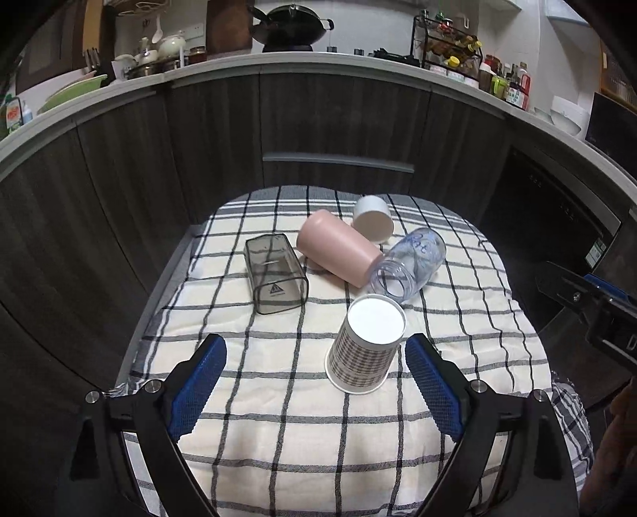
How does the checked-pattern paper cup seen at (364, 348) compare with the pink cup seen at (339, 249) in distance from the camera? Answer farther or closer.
closer
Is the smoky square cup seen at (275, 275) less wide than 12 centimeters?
yes
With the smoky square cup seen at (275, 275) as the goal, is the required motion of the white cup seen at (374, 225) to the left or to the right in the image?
left
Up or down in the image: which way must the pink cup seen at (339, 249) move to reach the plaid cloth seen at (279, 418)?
down
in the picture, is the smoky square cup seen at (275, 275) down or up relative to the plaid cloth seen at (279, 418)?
up
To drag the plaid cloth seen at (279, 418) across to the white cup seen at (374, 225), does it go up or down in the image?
up
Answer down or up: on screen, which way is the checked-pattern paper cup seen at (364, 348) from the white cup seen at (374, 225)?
down
